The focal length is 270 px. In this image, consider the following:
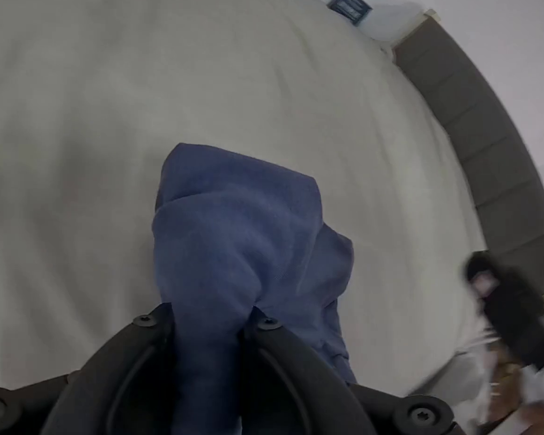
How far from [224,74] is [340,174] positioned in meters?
0.190

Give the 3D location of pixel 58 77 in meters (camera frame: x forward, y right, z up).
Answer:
(0.144, -0.166, 0.111)

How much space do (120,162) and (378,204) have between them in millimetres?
347

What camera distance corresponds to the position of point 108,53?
17.8 centimetres

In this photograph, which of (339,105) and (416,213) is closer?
(339,105)

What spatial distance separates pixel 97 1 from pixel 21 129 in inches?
7.56

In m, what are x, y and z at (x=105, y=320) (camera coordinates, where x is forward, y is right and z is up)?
(0.134, -0.097, -0.067)

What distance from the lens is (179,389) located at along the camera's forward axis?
85 mm

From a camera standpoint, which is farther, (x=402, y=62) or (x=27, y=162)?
(x=402, y=62)

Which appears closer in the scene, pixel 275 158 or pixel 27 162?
pixel 27 162

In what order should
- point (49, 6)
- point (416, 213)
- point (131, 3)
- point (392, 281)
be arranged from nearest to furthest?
point (49, 6) → point (131, 3) → point (392, 281) → point (416, 213)

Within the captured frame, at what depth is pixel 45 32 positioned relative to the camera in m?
0.139

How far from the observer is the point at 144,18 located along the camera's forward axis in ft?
0.707

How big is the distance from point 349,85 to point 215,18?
29.4 centimetres

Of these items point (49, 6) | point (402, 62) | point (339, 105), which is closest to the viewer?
point (49, 6)

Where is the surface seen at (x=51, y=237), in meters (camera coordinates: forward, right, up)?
(0.124, -0.132, -0.016)

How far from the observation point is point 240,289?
0.106 metres

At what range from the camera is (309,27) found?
19.97 inches

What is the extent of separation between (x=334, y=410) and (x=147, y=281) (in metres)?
0.142

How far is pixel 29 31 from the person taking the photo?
0.420 ft

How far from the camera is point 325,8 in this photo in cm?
76.9

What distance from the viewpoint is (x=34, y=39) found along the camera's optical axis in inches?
5.17

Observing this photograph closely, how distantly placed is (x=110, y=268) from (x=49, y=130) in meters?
0.110
